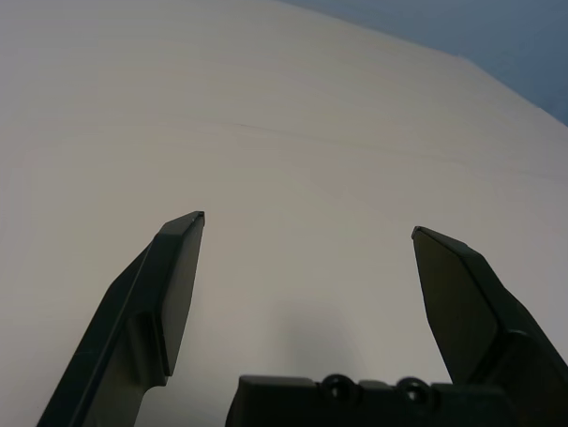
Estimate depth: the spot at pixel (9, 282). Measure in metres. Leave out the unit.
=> 0.154
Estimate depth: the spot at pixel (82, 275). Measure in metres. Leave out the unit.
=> 0.167
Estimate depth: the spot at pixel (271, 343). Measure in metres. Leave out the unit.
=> 0.173
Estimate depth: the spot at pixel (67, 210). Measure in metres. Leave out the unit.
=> 0.189
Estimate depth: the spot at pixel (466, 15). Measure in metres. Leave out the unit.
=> 0.713
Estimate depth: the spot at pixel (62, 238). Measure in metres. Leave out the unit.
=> 0.176
